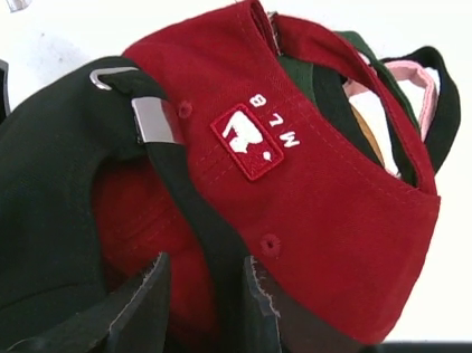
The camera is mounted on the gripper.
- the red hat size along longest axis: 15.4cm
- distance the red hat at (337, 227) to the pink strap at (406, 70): 8.9cm
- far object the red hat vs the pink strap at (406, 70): the pink strap
